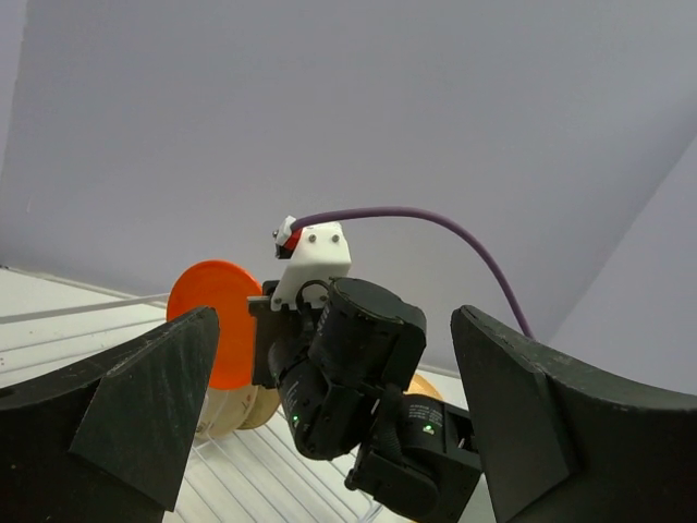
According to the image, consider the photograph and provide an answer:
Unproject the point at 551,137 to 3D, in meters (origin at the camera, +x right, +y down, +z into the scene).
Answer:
(0.392, -0.255, 0.830)

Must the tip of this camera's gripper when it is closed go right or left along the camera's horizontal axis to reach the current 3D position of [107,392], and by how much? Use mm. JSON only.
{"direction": "left", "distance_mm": 42}

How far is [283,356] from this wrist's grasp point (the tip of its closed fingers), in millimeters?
194

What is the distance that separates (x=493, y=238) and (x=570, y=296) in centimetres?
30.1

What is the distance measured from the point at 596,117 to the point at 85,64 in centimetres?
89.4

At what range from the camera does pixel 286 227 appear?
333mm

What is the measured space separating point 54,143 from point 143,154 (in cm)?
12.4

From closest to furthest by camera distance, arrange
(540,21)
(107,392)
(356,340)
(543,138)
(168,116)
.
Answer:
(107,392) < (356,340) < (168,116) < (540,21) < (543,138)

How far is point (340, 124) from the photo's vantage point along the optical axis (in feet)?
2.386

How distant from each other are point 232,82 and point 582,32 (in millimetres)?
616

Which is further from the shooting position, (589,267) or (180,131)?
(589,267)

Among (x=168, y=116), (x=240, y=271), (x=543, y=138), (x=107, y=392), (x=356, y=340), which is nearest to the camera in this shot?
(x=107, y=392)

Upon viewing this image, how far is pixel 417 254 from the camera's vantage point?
2.898 ft

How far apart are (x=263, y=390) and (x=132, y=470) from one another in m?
0.448

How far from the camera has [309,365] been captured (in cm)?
31.0

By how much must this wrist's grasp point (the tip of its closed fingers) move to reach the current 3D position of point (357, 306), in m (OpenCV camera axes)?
(0.010, 0.008, 0.115)

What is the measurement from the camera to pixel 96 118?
0.638 meters

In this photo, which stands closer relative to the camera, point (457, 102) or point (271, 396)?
point (271, 396)

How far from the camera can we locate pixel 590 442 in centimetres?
6.6

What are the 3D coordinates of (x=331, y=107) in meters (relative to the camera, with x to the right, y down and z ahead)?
(-0.033, -0.268, 0.711)

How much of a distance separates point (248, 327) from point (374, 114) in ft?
1.452

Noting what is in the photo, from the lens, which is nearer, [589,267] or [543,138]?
[543,138]

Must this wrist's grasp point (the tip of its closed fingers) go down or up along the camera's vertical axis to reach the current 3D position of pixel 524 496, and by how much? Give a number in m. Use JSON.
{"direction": "down", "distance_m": 0.034}

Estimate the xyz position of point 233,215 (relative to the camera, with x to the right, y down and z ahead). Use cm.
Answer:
(-21.0, -9.3, 75.7)

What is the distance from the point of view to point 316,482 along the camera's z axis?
1.866 ft

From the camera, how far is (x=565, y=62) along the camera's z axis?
76.8 cm

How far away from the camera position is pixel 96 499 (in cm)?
8.0
